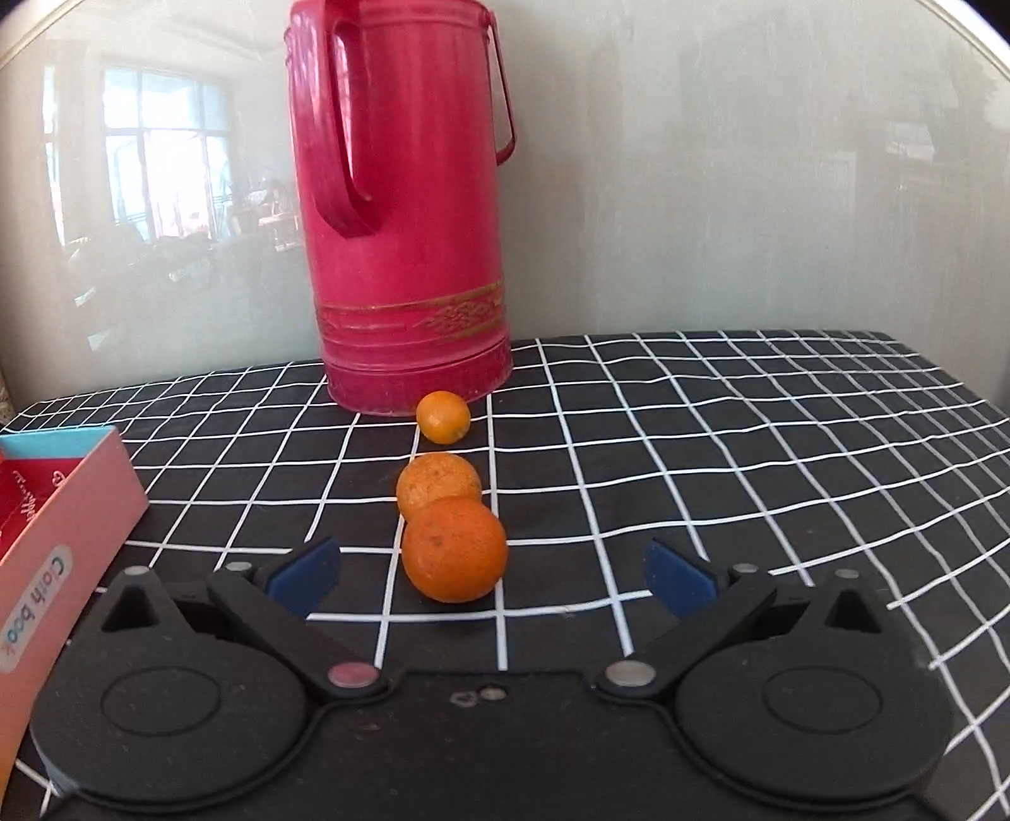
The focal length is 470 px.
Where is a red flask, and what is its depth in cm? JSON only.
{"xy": [398, 158], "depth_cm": 23.2}
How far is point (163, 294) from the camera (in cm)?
39.5
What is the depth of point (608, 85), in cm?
32.7
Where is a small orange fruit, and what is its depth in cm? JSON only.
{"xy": [454, 545], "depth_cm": 16.5}
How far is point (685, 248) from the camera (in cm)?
40.2
